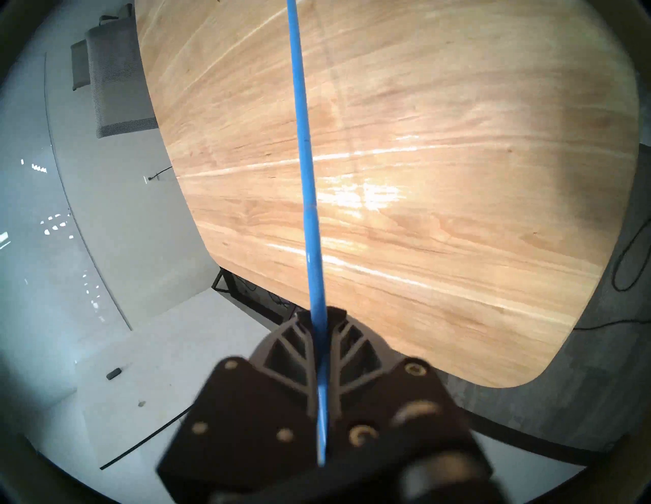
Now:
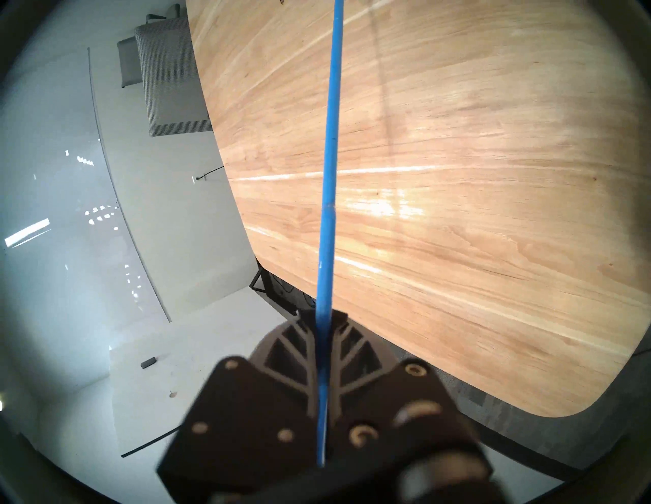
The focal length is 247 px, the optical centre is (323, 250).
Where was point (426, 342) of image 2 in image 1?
[371, 322]
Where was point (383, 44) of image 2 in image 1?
[310, 36]
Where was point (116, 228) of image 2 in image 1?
[71, 236]
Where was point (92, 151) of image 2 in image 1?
[44, 157]
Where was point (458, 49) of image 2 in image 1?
[375, 37]
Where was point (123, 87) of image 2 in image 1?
[74, 89]
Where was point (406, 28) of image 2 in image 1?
[328, 19]
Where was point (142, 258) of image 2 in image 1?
[97, 266]
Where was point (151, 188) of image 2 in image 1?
[102, 191]
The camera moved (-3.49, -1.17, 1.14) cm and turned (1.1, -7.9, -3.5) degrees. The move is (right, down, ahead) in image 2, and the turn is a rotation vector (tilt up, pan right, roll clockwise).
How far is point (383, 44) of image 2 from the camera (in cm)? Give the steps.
Match in image 1: (310, 36)
Lens distortion: too large to triangulate
Depth ≈ 25.4 cm
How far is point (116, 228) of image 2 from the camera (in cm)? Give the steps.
Match in image 1: (71, 236)
Lens distortion: too large to triangulate
Depth ≈ 194.2 cm
